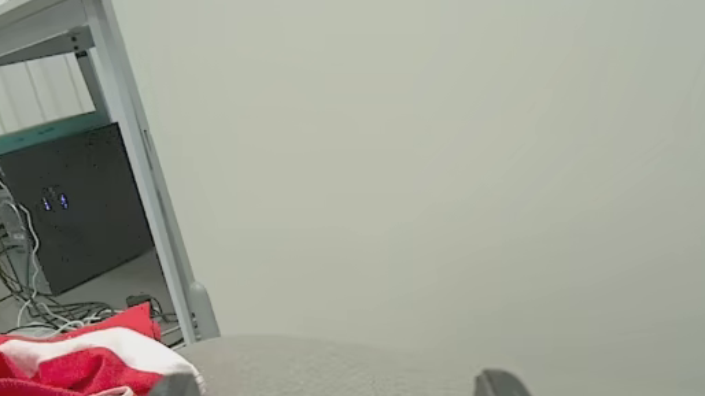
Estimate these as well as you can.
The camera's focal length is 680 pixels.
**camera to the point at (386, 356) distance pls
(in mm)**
The point at (386, 356) sits about 497 millimetres away.

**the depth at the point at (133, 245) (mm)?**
It's about 2150 millimetres away.

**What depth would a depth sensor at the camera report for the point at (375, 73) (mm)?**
The depth is 800 millimetres.

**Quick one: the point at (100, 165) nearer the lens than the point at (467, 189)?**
no

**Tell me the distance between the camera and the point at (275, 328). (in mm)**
Roughly 1043 millimetres from the viewpoint.

